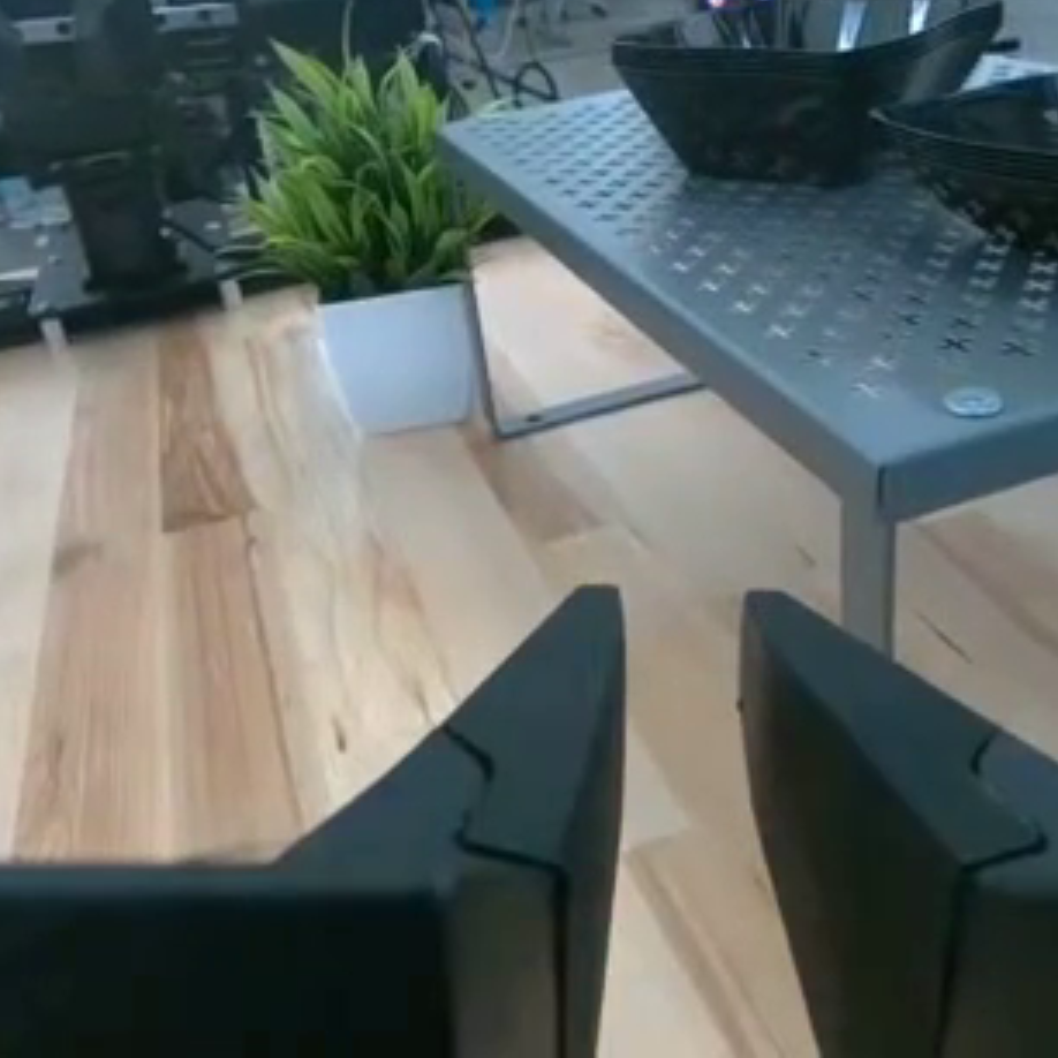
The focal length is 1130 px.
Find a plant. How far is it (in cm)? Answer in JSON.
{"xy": [371, 223], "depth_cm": 47.4}
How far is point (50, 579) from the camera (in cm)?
43.9
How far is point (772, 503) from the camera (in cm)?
42.6
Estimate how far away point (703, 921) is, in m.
0.263
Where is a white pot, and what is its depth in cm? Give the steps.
Location: (392, 337)
Opposite edges: (333, 370), (470, 351)
Size in pixels = sqrt((470 - 333)^2 + (370 - 351)^2) = 138 px
Real size ≈ 6.1 cm
Depth = focal length * real size / size in pixels = 1130 * 6.1 / 138 = 49.9 cm
